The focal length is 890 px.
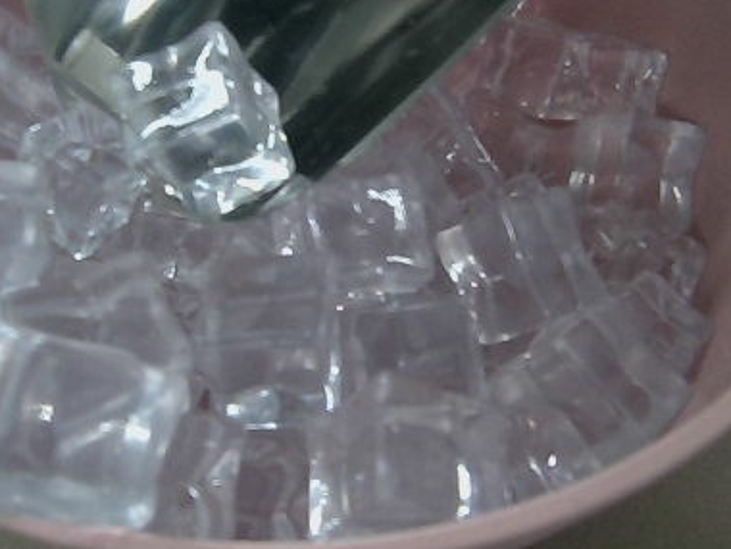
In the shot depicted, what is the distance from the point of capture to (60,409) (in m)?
0.129

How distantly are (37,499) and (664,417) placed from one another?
10.1 centimetres

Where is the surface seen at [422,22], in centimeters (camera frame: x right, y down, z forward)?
(1.0, -4.5, 16.0)

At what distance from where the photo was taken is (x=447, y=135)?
0.699ft

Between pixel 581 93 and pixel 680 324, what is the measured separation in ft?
0.227

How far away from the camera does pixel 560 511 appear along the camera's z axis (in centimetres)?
11.1

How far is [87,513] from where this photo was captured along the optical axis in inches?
4.54

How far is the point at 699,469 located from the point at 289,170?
12.3cm

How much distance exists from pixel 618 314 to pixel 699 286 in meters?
0.024

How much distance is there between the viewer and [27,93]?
0.607 ft

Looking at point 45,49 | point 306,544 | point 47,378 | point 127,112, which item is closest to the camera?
point 306,544

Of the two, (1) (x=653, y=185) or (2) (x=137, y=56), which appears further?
(1) (x=653, y=185)

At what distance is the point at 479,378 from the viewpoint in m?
0.164

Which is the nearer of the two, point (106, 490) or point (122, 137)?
point (106, 490)

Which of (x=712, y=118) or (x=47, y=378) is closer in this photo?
(x=47, y=378)

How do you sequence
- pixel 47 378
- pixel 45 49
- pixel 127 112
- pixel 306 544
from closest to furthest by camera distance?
pixel 306 544, pixel 47 378, pixel 127 112, pixel 45 49

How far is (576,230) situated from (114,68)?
0.333 feet

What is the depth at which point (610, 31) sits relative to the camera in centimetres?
22.0

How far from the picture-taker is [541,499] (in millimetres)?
113

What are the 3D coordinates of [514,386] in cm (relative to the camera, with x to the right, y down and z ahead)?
(2.7, 2.0, 16.3)

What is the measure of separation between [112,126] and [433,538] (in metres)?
0.115

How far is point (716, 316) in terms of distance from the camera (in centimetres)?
17.5

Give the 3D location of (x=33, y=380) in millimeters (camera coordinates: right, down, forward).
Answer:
(-49, 16, 130)
